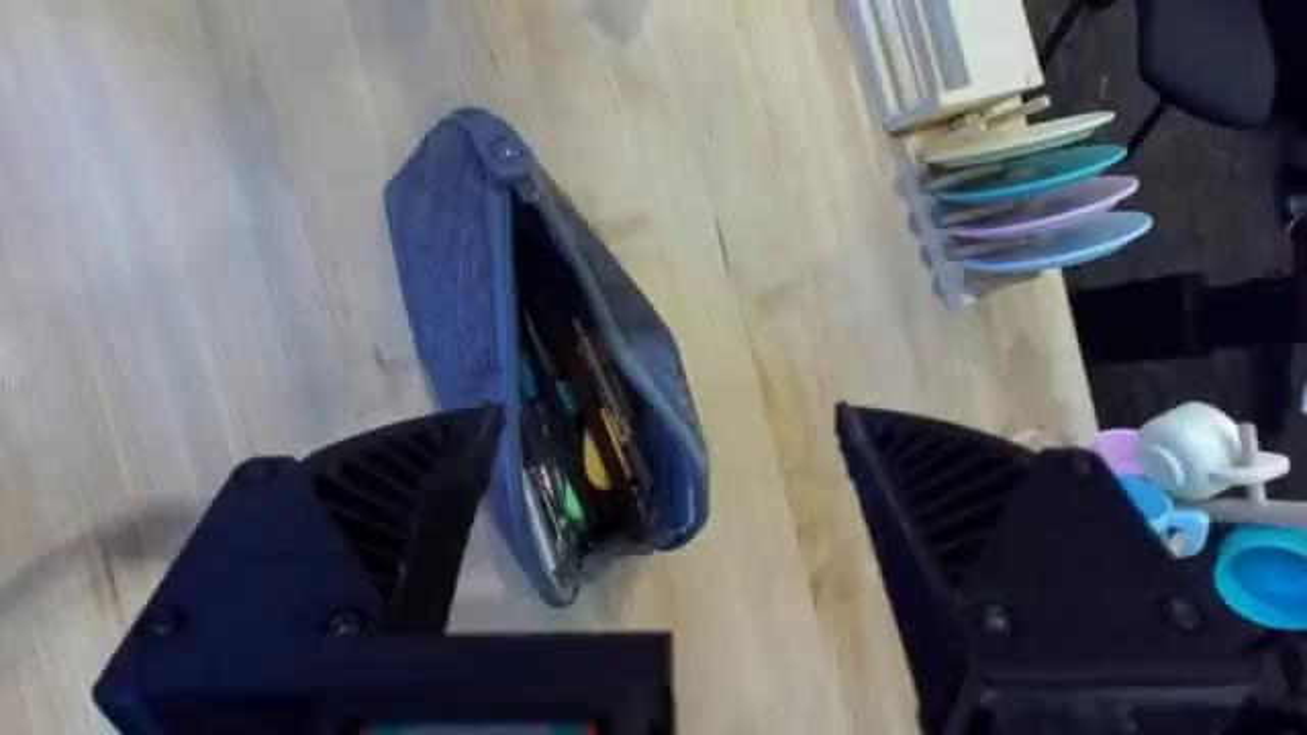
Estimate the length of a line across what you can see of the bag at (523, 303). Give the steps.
Real size: about 22.7 cm
Edges: (437, 125), (643, 552)
Size in the image = sqrt((643 - 437)^2 + (552 - 125)^2) = 474 px
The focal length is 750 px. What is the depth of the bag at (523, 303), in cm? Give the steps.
Depth = focal length * real size / size in the image = 750 * 22.7 / 474 = 35.9 cm
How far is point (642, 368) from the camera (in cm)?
34.0
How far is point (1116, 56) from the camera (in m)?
2.22
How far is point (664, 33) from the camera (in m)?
0.46
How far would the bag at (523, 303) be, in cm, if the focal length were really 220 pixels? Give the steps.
Depth = focal length * real size / size in the image = 220 * 22.7 / 474 = 10.5 cm
